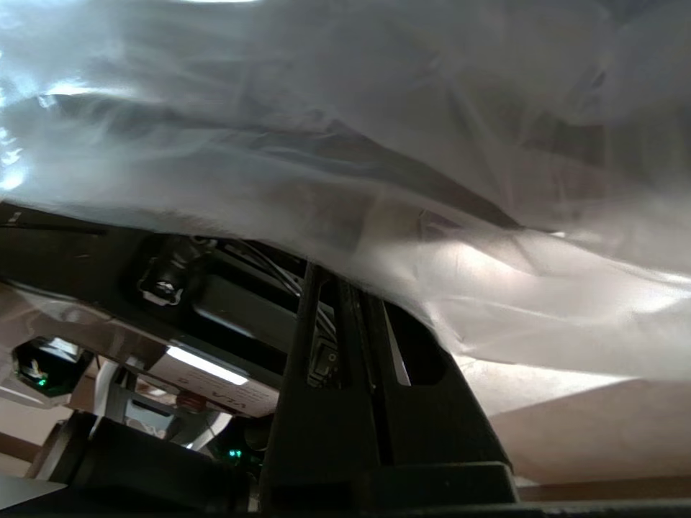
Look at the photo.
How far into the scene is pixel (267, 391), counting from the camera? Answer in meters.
0.322 m.
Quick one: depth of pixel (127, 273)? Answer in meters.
0.294 m.
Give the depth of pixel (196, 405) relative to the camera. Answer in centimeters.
39.1 cm.
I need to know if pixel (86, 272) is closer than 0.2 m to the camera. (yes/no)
No.
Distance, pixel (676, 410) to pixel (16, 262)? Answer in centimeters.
88.1 cm.
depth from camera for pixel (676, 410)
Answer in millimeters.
733 mm.
